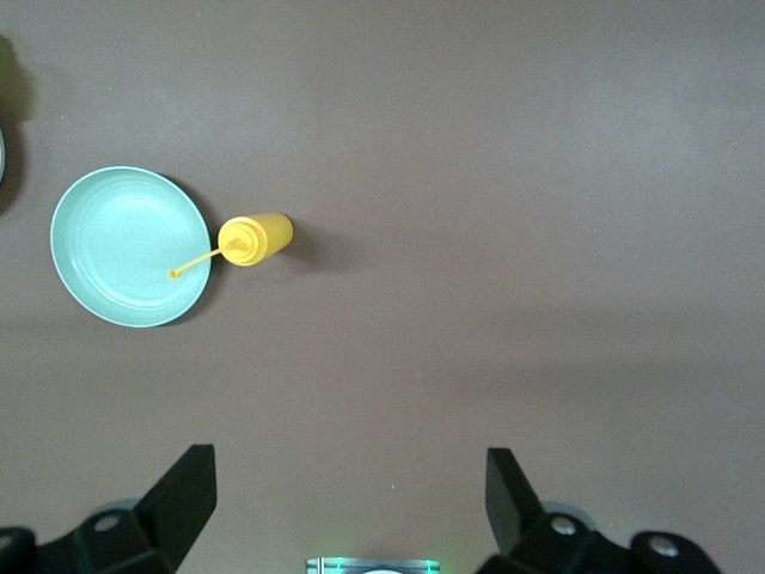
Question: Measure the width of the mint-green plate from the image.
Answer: 19.8 cm

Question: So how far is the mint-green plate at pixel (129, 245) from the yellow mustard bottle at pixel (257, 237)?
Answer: 24.6 cm

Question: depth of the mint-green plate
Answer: 58.3 cm

